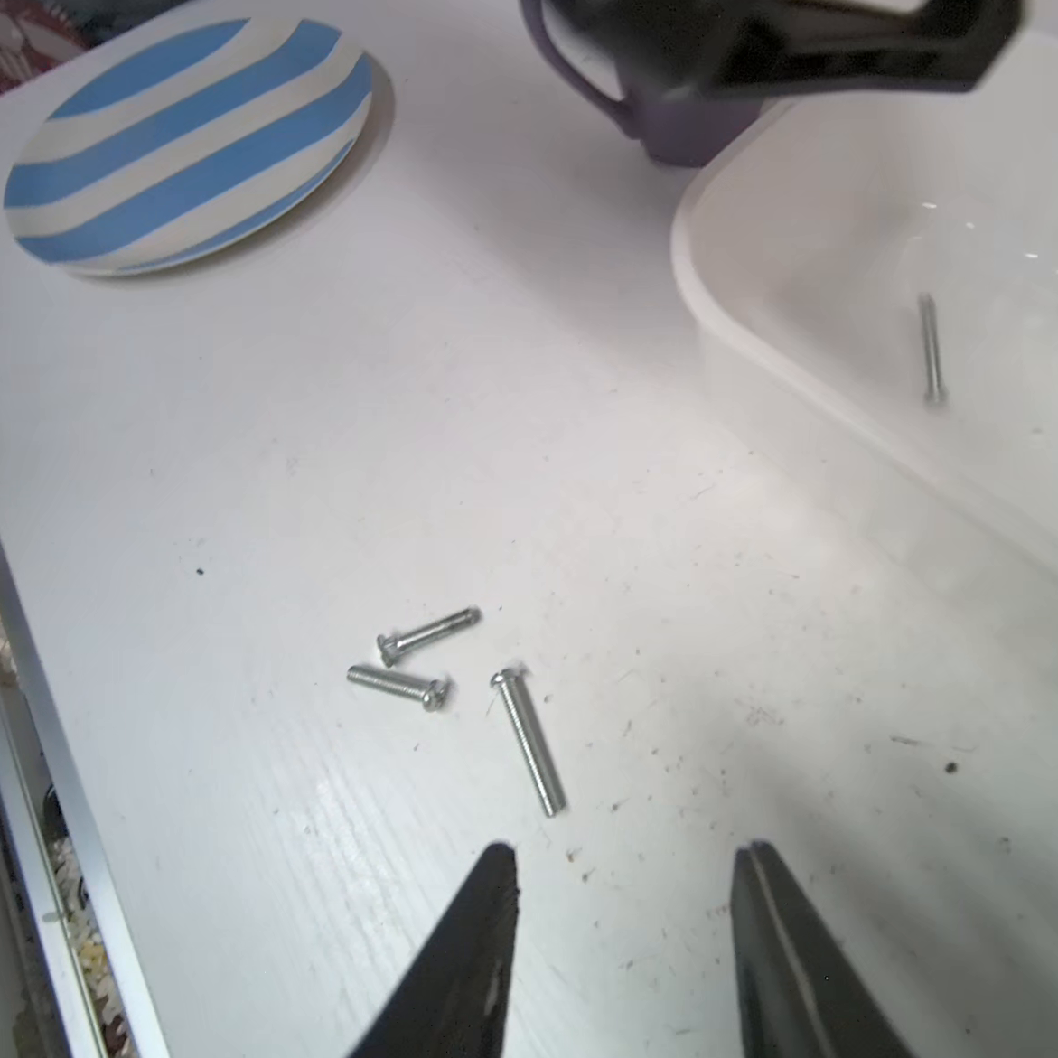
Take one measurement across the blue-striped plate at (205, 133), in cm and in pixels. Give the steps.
True size ≈ 20.2 cm
Edges: (13, 233), (365, 57)
Size in pixels = √((365 - 13)² + (233 - 57)²) = 394 px
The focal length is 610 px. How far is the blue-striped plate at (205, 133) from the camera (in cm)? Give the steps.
Depth = focal length × true size / size in pixels = 610 × 20.2 / 394 = 31.3 cm
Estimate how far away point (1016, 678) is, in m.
0.182
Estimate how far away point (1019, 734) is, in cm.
17.6
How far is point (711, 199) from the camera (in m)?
0.189
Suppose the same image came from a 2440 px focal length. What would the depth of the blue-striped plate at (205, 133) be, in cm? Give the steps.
Depth = focal length × true size / size in pixels = 2440 × 20.2 / 394 = 125.1 cm
